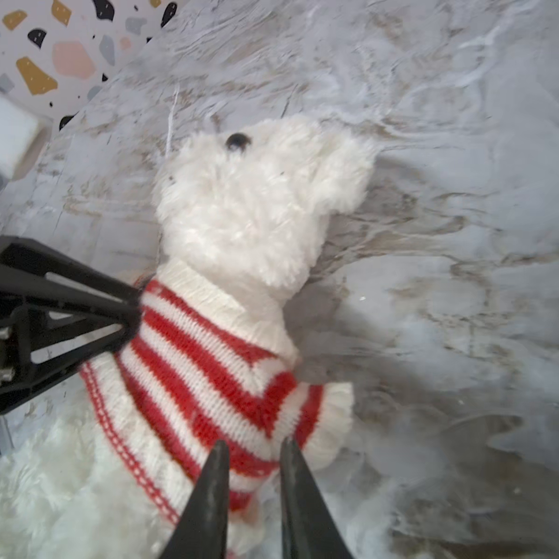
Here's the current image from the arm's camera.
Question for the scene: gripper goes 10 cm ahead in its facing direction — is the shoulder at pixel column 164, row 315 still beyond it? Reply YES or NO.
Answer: NO
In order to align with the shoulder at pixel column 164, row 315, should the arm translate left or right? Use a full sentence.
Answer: The shoulder at pixel column 164, row 315 lies to the gripper's left.
